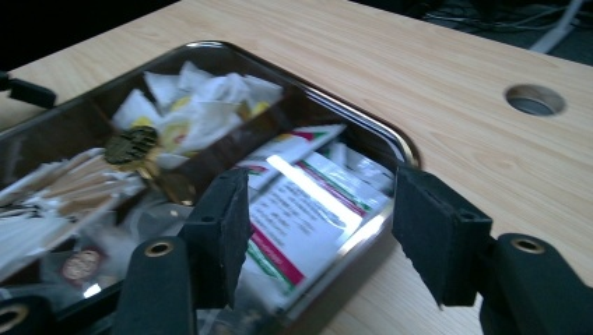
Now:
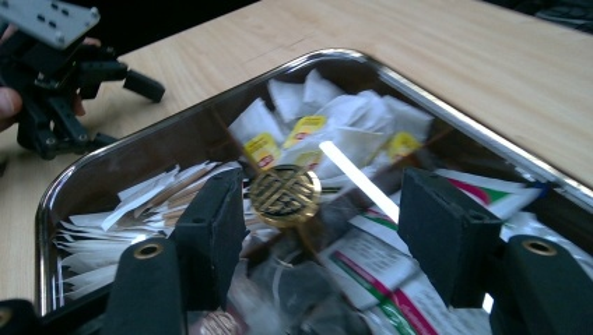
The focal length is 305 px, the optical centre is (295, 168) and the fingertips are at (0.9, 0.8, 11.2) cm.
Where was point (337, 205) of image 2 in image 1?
[200, 161]
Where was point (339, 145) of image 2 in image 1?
[203, 116]
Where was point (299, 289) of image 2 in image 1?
[159, 224]
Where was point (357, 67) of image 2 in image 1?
[224, 56]
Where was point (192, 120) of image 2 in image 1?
[73, 114]
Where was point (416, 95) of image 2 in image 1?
[269, 71]
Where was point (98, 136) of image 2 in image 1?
out of view
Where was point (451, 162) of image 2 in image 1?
[301, 122]
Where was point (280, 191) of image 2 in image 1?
[130, 146]
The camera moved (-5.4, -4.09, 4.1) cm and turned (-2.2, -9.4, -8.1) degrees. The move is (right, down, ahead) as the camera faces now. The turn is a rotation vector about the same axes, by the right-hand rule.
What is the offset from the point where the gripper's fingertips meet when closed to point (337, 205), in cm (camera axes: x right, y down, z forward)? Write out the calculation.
Same point in image 1: (200, 161)
Lens distortion: small
Corrected for the turn = (200, 161) rotated by (2.2, 9.4, 8.1) degrees = (255, 140)
Disparity in x = 255 - 337 = -82 px
Pixels from centre = 255 - 295 = -40 px
Depth = (focal length * move right - pixels from centre * move ahead) / disparity = (305 * (-5.4) - (-40) * 4.1) / (-82) = (-1647 - (-164)) / (-82) = -1483 / (-82) = 18.1 cm
Right of the camera = (x - centre x) * depth / focal length = (337 - 295) * 18.1 / 305 = 2.5 cm
Down from the camera = (y - centre y) * depth / focal length = (205 - 168) * 18.1 / 305 = 2.2 cm
Offset = (right, down, depth) - fingertips = (2.5, 2.2, 18.1) - (0.9, 0.8, 11.2) = (1.6, 1.4, 6.9) cm
Would closing now pinch that exact spot? no
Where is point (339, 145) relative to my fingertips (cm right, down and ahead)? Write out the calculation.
Same point in image 1: (203, 116)
Lens distortion: small
Corrected for the turn = (203, 116) rotated by (2.2, 9.4, 8.1) degrees = (264, 97)
Disparity in x = 264 - 339 = -75 px
Pixels from centre = 264 - 295 = -31 px
Depth = (focal length * move right - pixels from centre * move ahead) / disparity = (305 * (-5.4) - (-31) * 4.1) / (-75) = (-1647 - (-127.1)) / (-75) = -1519.9 / (-75) = 20.3 cm
Right of the camera = (x - centre x) * depth / focal length = (339 - 295) * 20.3 / 305 = 2.9 cm
Down from the camera = (y - centre y) * depth / focal length = (145 - 168) * 20.3 / 305 = -1.5 cm
Offset = (right, down, depth) - fingertips = (2.9, -1.5, 20.3) - (0.9, 0.8, 11.2) = (2.0, -2.3, 9.1) cm
Would closing now pinch that exact spot? no
